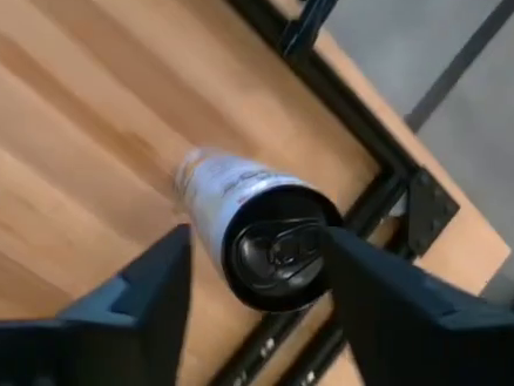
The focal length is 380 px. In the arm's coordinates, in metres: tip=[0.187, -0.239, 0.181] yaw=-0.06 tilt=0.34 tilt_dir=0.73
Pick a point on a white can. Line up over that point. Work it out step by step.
White can: pixel (251, 204)
Going straight down, the gripper lands at: (222, 203)
Error right in the image ≈ 0.009 m
Error up in the image ≈ 0.002 m
Image right, in the arm's axes = (cos(yaw), sin(yaw)) = (cos(-0.06), sin(-0.06)) = (0.998, -0.060)
Image up, in the arm's axes = (-sin(yaw), cos(yaw)) = (0.060, 0.998)
Move = error right × image right + error up × image up = 0.009 × (0.998, -0.060) + 0.002 × (0.060, 0.998) = (0.009, 0.001) m
Target = tip + move = (0.187, -0.239) + (0.009, 0.001) = (0.196, -0.238) m
Distance to move = √(0.009² + 0.001²) = 0.009 m
Lined up before moving (within 0.02 m)? 0.009 < 0.02, so yes
